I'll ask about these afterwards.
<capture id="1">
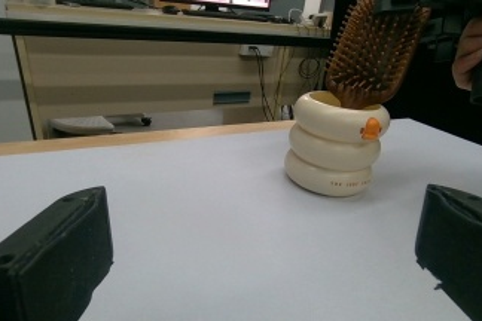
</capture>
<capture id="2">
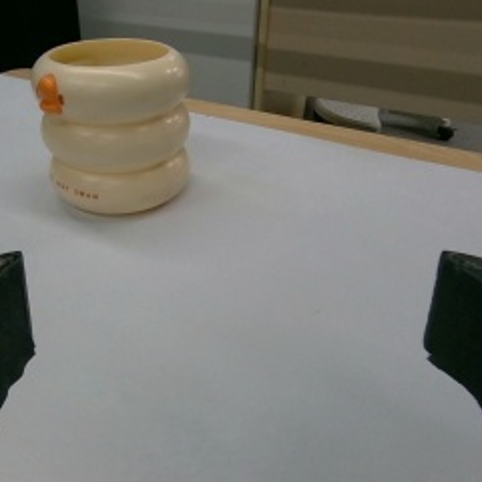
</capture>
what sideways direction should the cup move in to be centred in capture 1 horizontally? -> left
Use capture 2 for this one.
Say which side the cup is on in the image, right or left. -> left
